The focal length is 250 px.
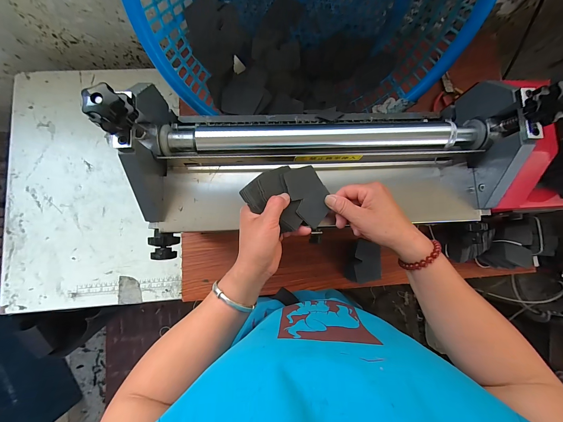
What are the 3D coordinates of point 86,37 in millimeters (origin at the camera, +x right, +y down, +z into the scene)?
(-464, -414, 605)

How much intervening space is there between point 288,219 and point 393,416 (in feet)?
0.751

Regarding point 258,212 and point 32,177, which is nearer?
point 258,212

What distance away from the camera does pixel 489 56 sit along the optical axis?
658 millimetres

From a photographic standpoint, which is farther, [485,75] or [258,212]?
[485,75]

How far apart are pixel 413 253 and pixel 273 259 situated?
0.169m

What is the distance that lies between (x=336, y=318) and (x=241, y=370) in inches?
5.64

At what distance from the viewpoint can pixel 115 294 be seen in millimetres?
546

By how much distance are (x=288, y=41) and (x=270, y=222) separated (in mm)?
409

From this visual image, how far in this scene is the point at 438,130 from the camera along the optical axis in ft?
1.267

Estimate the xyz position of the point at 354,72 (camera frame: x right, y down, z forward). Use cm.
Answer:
(16.5, -31.3, 57.6)

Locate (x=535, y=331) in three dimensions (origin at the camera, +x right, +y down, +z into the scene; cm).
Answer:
(116.5, 55.2, 116.8)

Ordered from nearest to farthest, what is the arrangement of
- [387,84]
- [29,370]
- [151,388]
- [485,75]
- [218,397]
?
[218,397], [151,388], [387,84], [485,75], [29,370]

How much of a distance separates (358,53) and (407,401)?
0.607m

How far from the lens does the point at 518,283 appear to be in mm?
985

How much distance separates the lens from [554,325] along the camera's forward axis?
1073 mm

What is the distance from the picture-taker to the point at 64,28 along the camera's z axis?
576 millimetres

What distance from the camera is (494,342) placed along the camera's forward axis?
28.6 centimetres

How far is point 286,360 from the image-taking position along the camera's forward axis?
20.0 centimetres

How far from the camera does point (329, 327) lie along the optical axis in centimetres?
28.3

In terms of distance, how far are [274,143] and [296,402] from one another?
0.353m

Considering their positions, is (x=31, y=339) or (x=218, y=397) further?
(x=31, y=339)

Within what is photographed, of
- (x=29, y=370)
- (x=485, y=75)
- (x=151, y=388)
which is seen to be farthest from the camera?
(x=29, y=370)
